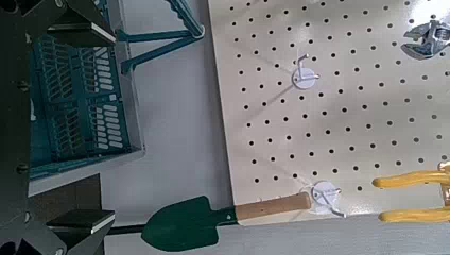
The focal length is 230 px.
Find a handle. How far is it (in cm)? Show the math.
Pixel: (295, 202)
Edges: (235, 212), (310, 200)
Apparent span = √((310 - 235)² + (212 - 200)²) = 76 px
True span ≈ 8.9 cm
Distance from the camera = focal length · true span / apparent span = 230 · 8.9 / 76 = 26.9 cm
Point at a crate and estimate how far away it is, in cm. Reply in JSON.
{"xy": [83, 95], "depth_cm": 32.3}
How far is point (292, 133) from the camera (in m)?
0.352
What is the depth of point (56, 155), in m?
0.329
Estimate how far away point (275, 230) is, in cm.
36.8
